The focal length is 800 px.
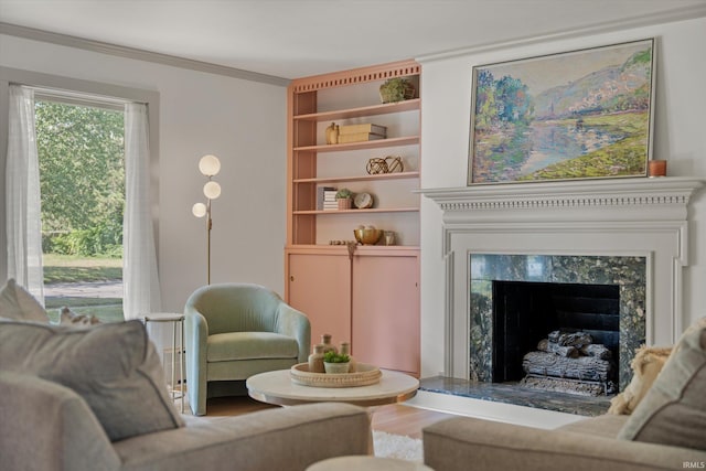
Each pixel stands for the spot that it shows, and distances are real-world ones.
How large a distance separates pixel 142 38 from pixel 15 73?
2.87ft

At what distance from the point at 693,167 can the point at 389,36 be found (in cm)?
215

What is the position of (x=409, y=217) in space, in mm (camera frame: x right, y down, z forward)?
(467, -145, 6613)

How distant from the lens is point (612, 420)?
2.90 m

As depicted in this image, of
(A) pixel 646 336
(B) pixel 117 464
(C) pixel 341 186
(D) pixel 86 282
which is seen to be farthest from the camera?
(C) pixel 341 186

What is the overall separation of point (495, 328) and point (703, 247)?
153 centimetres

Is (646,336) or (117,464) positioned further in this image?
(646,336)

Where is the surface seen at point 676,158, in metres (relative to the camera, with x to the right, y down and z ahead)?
(2.00, -0.48, 4.97)

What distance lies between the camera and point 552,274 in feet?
17.8

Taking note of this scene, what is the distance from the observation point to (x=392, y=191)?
675 cm

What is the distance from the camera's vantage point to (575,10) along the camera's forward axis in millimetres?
4863

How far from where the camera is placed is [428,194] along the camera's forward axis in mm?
5938

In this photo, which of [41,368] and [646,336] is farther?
[646,336]

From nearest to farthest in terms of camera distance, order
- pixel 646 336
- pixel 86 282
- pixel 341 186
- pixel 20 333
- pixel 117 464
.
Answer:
pixel 117 464 → pixel 20 333 → pixel 646 336 → pixel 86 282 → pixel 341 186

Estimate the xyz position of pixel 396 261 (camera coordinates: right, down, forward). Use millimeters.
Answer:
(345, 210, 6379)

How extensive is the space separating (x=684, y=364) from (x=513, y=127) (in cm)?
376

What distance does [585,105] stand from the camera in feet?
17.4

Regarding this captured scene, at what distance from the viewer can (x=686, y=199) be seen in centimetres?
482

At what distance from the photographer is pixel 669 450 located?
6.43ft

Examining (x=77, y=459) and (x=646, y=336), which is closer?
(x=77, y=459)

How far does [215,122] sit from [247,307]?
1.66 m

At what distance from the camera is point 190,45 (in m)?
5.86

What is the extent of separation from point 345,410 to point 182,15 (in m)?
3.38
